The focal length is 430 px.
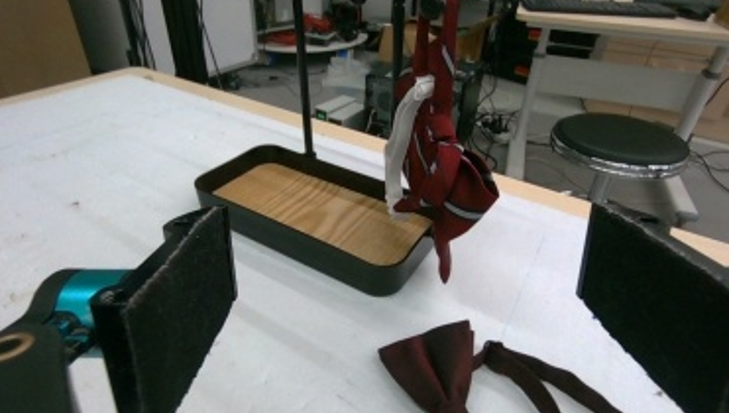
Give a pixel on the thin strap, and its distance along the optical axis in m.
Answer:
[543,392], 0.229 m

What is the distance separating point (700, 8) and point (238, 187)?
1551mm

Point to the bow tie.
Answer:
(447, 366)

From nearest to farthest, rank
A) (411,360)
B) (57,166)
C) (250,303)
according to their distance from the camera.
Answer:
(411,360) → (250,303) → (57,166)

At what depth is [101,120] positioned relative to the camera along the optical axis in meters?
0.532

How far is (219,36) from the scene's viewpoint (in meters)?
2.358

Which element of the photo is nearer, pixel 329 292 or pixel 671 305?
pixel 671 305

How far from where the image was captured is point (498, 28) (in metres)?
2.622

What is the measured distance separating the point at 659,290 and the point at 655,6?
1.615 metres

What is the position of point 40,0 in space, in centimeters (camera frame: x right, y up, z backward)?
(-124.9, 79.1, -162.9)

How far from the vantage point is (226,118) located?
54.1 centimetres

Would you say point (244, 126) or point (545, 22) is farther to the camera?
point (545, 22)

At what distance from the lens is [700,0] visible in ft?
4.485

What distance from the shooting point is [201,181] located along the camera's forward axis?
366mm

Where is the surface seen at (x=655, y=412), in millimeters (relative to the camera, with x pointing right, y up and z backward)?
(159, -113, -233)

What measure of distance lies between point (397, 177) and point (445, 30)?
0.345ft

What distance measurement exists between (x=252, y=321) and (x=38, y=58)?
2.000 meters

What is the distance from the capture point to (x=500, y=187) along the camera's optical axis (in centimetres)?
44.6

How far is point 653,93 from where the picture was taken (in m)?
1.657
